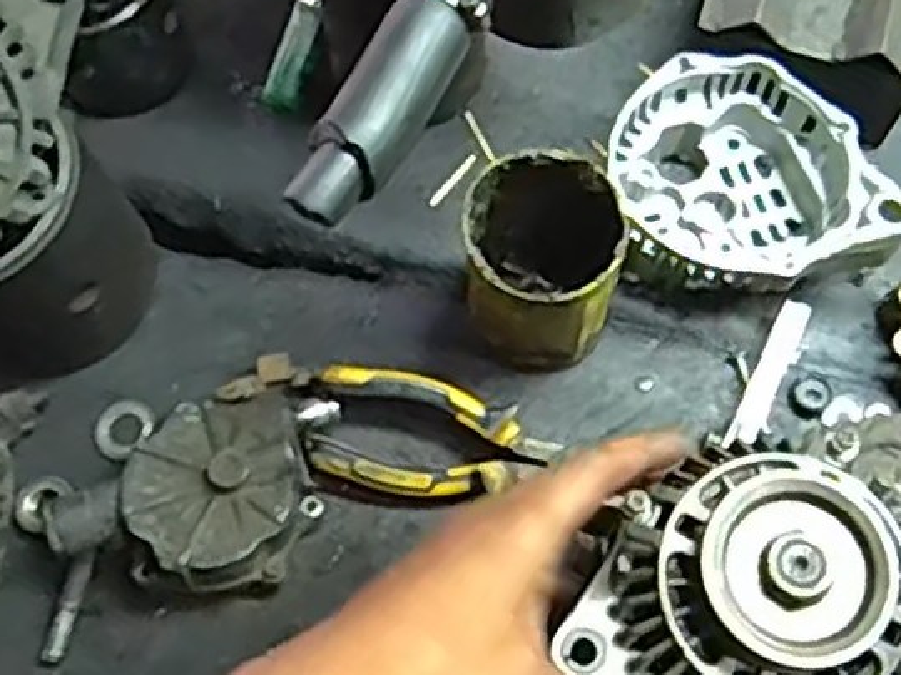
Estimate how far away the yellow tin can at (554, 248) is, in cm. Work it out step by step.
Endpoints: (543, 151), (543, 371)
Physical size: about 10.8 cm
Size in the image = 371 - 151 = 220 px
Focal length: about 1120 px
Depth = focal length * physical size / size in the image = 1120 * 10.8 / 220 = 55.0 cm
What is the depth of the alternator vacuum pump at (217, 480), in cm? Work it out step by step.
Endpoints: (216, 399), (216, 594)
Physical size: about 9.3 cm
Size in the image = 594 - 399 = 195 px
Depth = focal length * physical size / size in the image = 1120 * 9.3 / 195 = 53.4 cm
